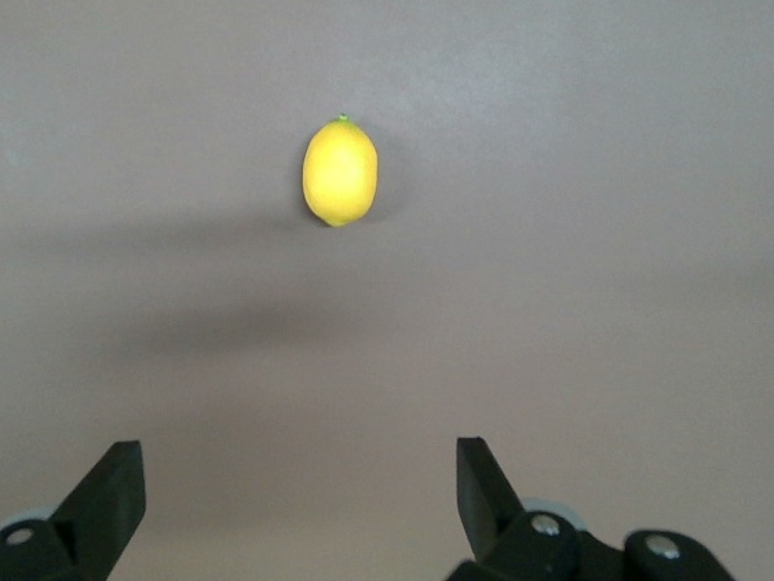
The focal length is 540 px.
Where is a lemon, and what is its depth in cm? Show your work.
Location: (342, 172)
Opposite edges: (340, 116), (340, 226)
Span in the image = 226 - 116 = 110 px
True span: about 9.1 cm
Distance from the camera = focal length * true span / span in the image = 540 * 9.1 / 110 = 44.7 cm
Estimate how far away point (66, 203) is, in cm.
49.4
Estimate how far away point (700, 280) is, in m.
0.493
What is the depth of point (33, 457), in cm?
54.7
